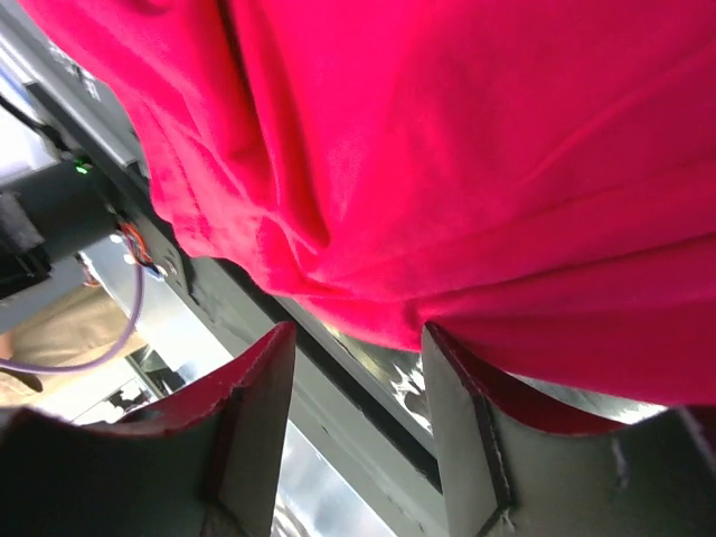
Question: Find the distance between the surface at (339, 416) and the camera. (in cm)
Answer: 26.3

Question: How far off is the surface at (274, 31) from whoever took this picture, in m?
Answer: 0.108

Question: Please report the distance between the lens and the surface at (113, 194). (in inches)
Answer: 12.3

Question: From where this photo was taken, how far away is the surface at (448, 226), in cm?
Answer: 11.2

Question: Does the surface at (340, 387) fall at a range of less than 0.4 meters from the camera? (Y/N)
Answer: Y

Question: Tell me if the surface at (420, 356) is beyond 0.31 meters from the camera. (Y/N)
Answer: N

